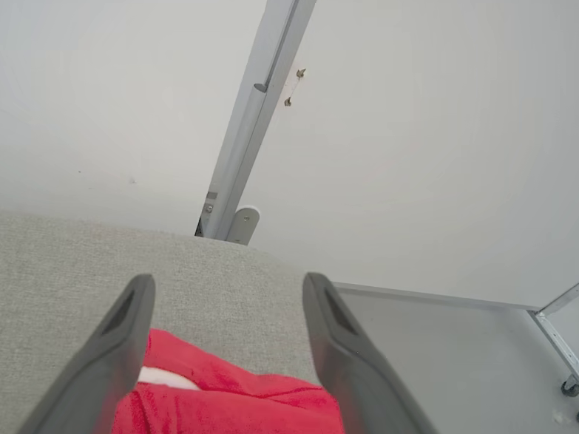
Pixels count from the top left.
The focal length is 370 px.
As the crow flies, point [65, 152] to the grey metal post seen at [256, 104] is 0.272 metres.
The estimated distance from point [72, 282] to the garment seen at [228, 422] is 0.165 metres.
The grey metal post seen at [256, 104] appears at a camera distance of 0.528 metres.
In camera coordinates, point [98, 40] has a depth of 0.357 metres.
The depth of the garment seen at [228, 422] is 0.205 metres.
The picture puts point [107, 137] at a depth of 0.430 metres.
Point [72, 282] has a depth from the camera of 0.265 metres.
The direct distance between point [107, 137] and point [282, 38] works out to 0.255 metres.
